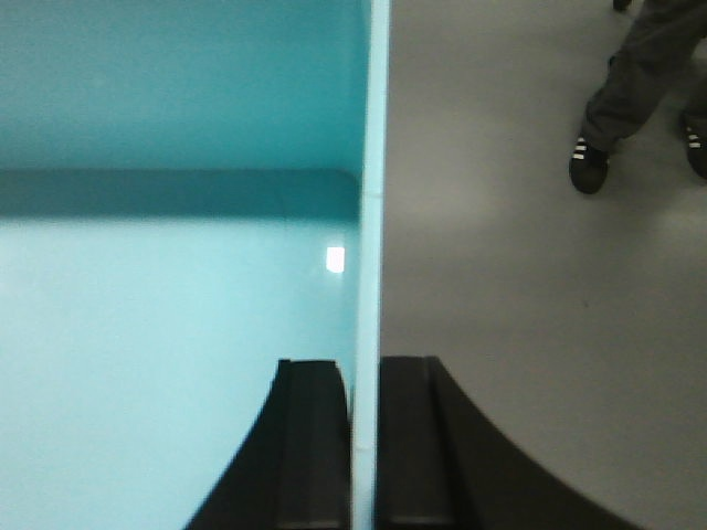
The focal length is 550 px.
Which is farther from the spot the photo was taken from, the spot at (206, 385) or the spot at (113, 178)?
The spot at (113, 178)
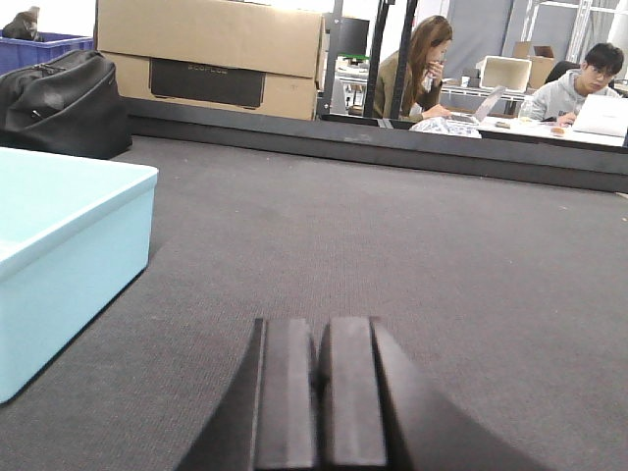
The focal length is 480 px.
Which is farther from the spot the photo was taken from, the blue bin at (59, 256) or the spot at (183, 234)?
The spot at (183, 234)
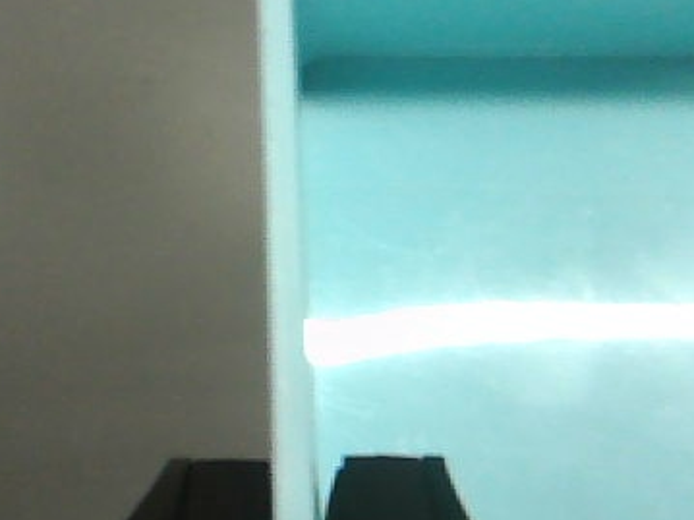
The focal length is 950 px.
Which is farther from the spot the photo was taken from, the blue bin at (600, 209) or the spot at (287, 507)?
The blue bin at (600, 209)
